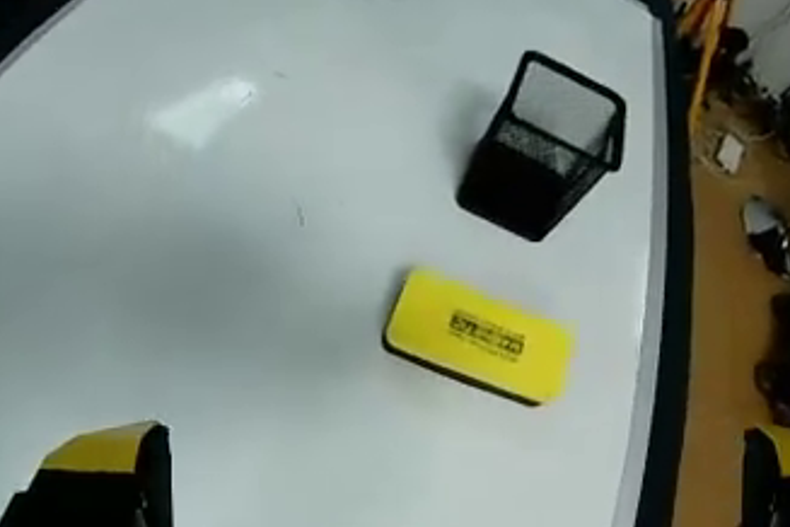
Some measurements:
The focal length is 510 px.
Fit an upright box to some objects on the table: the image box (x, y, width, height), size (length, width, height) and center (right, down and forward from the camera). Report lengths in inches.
1. black mesh pen holder: [457, 51, 169, 191], [3.3, 3.2, 3.9], [3.9, -2.9, 13.1] in

